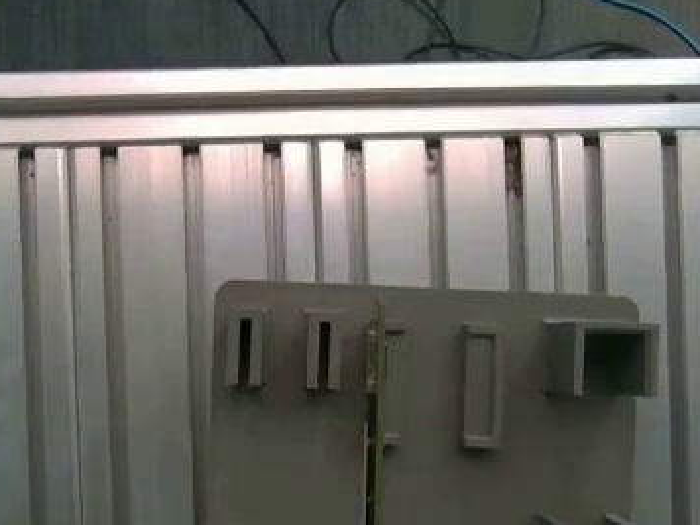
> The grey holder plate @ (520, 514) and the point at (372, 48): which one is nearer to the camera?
grey holder plate @ (520, 514)
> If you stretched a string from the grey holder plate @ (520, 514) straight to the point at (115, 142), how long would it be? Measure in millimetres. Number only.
267
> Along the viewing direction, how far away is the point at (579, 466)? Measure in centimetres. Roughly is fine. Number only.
37
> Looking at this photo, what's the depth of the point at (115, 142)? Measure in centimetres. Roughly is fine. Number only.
38
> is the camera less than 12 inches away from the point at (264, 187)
No.
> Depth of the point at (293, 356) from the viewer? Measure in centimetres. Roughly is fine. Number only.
37
